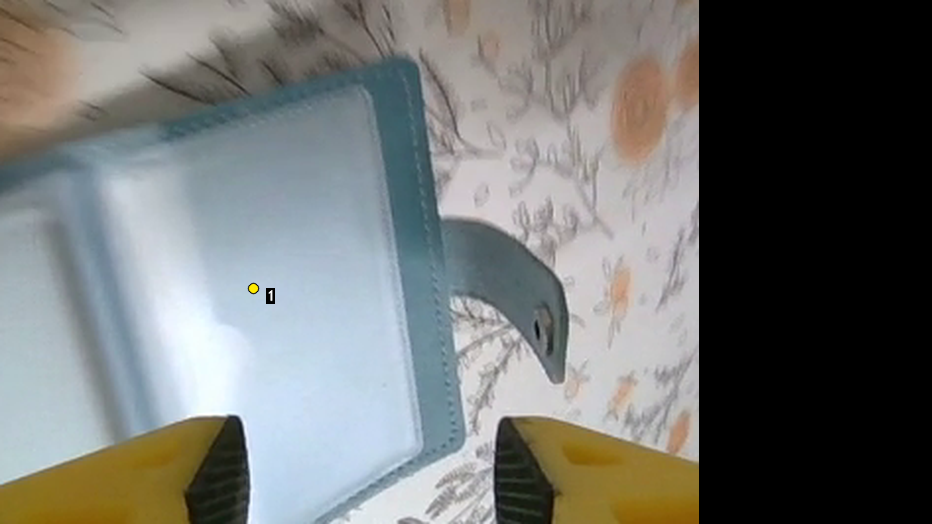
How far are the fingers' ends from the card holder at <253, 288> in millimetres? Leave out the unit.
80
